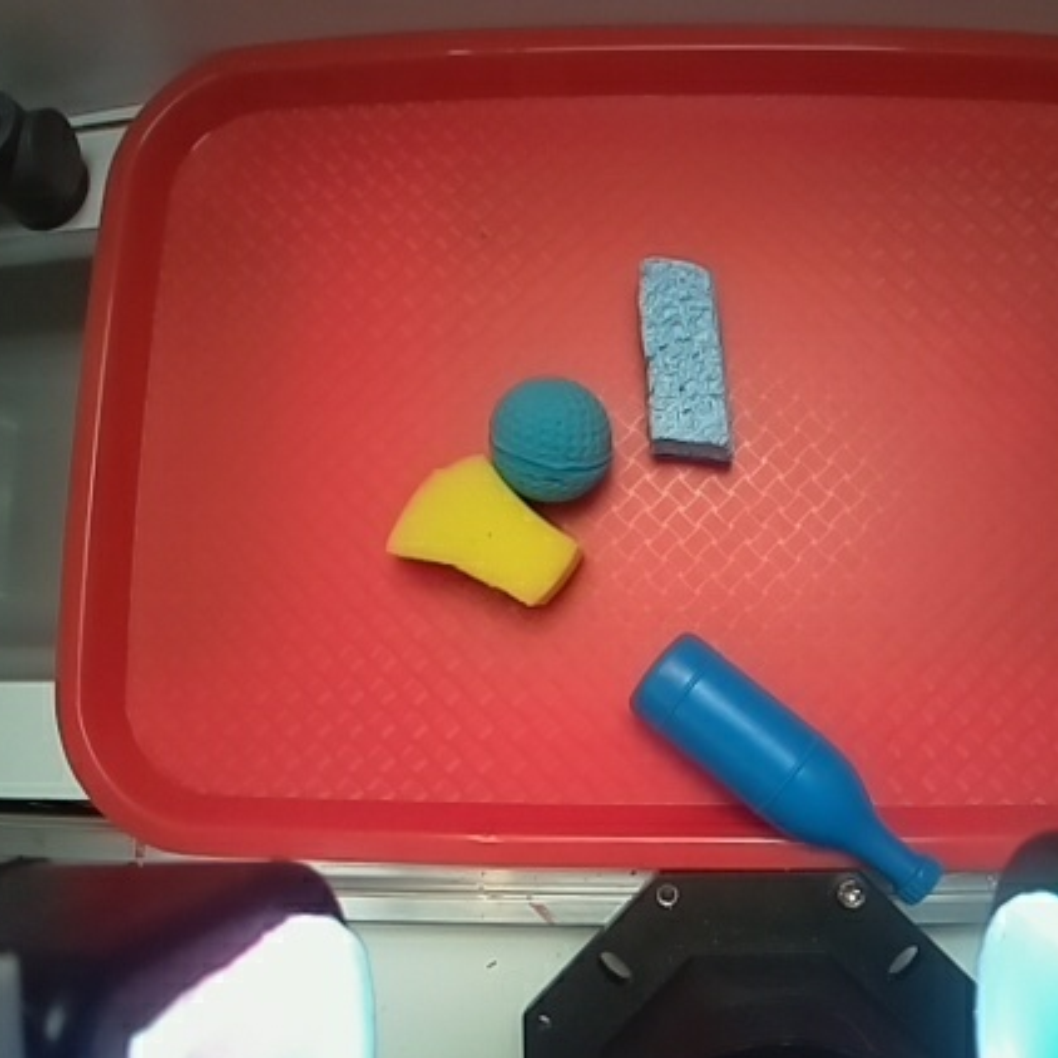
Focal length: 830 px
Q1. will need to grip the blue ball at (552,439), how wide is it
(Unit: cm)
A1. 3.9 cm

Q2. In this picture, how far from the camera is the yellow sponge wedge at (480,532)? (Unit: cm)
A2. 27.1 cm

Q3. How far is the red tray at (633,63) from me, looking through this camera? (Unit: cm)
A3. 30.9 cm

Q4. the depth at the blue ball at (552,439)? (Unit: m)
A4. 0.271 m

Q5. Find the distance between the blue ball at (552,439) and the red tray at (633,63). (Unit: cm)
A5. 16.1 cm

